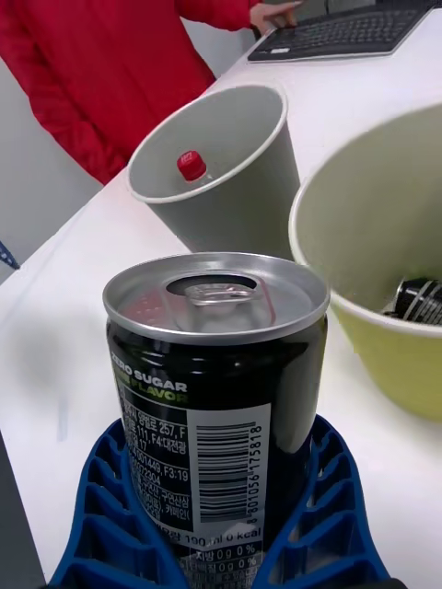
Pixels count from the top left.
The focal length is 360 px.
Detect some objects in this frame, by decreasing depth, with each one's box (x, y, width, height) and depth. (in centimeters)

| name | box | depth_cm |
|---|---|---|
| black keyboard | [248, 3, 183, 59] | 80.7 |
| gray bucket | [127, 86, 172, 174] | 49.1 |
| plastic bottle with red cap | [177, 150, 37, 39] | 43.1 |
| yellow-green bucket | [289, 105, 153, 316] | 34.8 |

